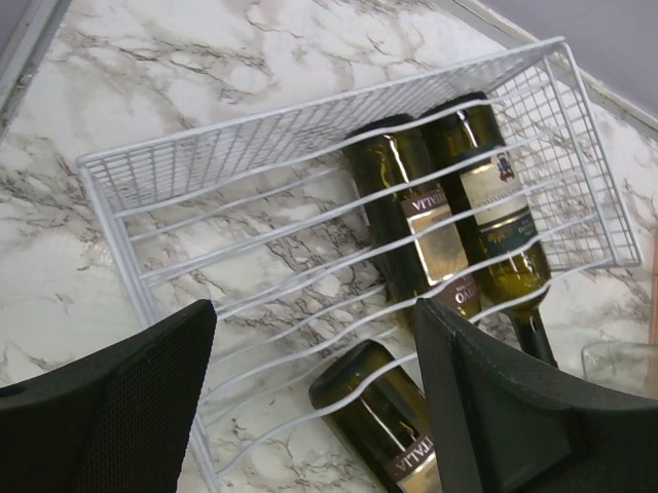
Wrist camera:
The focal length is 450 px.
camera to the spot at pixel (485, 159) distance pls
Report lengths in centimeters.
40.1 centimeters
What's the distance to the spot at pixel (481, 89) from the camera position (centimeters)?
43.0 centimeters
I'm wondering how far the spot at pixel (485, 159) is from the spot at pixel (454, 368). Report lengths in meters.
0.338 meters
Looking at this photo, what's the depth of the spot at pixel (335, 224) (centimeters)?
43.4 centimeters
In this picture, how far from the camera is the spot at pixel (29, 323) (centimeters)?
34.0 centimeters
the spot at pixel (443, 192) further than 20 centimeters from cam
Yes
